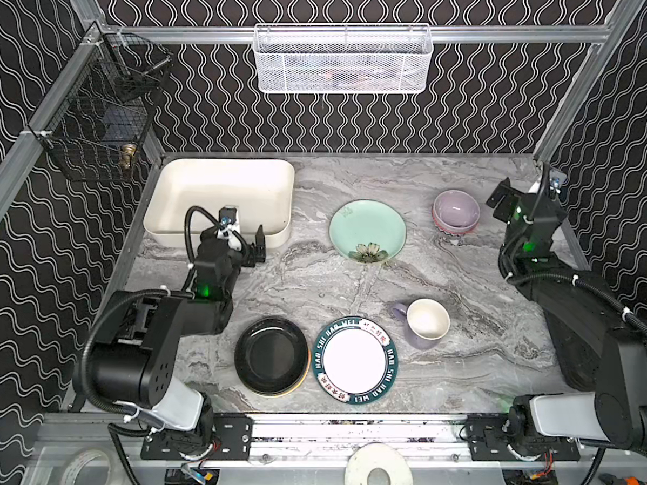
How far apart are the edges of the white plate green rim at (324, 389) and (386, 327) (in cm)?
18.0
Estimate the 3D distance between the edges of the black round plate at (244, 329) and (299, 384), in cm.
16.0
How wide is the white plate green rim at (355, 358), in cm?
17.4
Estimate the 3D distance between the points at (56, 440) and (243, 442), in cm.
36.2
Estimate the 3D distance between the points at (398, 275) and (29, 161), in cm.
78.3
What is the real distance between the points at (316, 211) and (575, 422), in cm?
71.2
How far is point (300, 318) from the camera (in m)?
0.914
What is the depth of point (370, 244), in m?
1.018
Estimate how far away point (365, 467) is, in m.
0.724
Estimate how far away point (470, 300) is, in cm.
93.9
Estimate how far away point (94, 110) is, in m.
0.954
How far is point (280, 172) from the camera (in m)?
1.110
